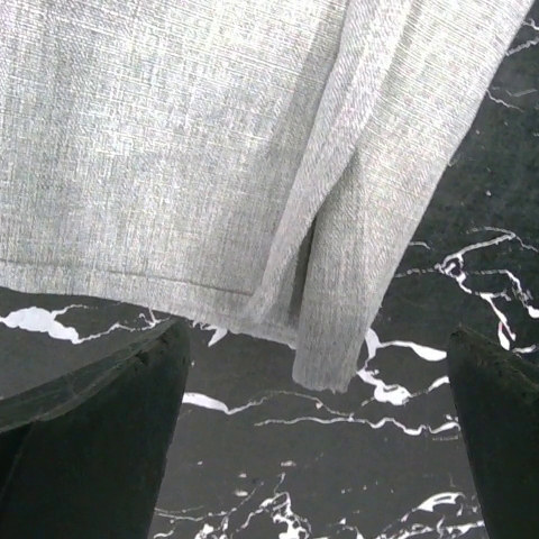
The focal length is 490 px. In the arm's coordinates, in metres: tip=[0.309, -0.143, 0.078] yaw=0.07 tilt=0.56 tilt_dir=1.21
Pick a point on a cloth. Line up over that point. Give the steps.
Cloth: at (179, 154)
Spot straight below the gripper: (286, 276)
Offset right in the picture ≈ -0.037 m
Offset up in the picture ≈ 0.048 m
Picture right, in the arm's axes = (cos(yaw), sin(yaw)) = (cos(0.07), sin(0.07)) = (0.998, 0.070)
Picture up, in the arm's axes = (-sin(yaw), cos(yaw)) = (-0.070, 0.998)
Move = offset right × picture right + offset up × picture up = -0.037 × (0.998, 0.070) + 0.048 × (-0.070, 0.998) = (-0.040, 0.045) m
Target = tip + move = (0.309, -0.143) + (-0.040, 0.045) = (0.269, -0.098) m
Distance to move = √((-0.040)² + 0.045²) = 0.060 m
Lined up already (within 0.02 m)? 0.060 ≥ 0.02, so no
